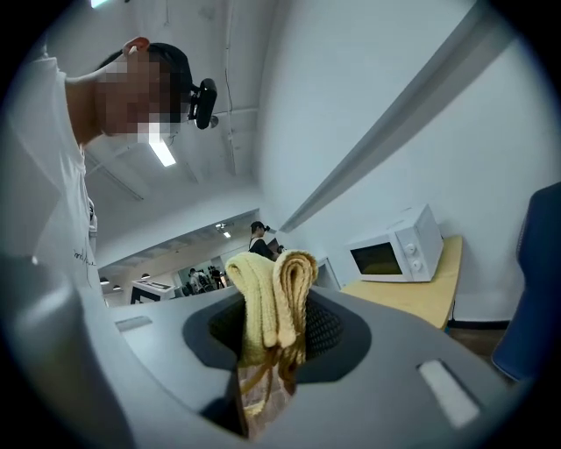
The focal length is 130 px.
Which is at a greater distance from the camera, the cloth at (x=269, y=303) or the microwave at (x=395, y=249)?
(A) the microwave (B) the cloth
Answer: A
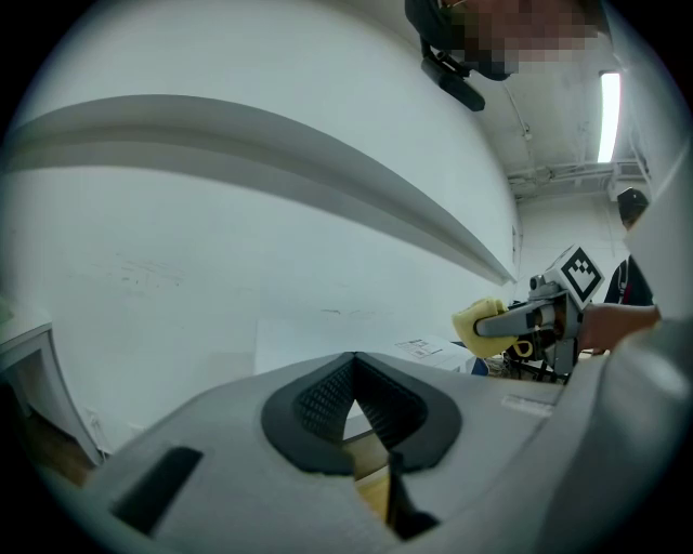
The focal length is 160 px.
Which is at a greater distance from the camera, the surface at (x=479, y=275) or the cloth at (x=468, y=332)?
(A) the cloth at (x=468, y=332) (B) the surface at (x=479, y=275)
Answer: B
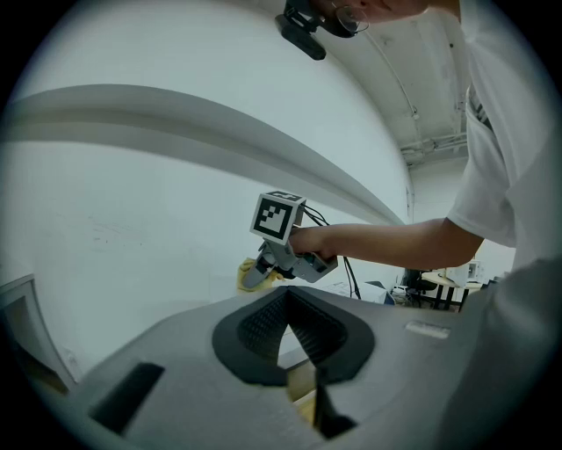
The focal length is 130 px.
Which is at a greater distance from the camera, the cloth at (x=241, y=281) or the surface at (x=298, y=133)?
(A) the cloth at (x=241, y=281) (B) the surface at (x=298, y=133)
Answer: B
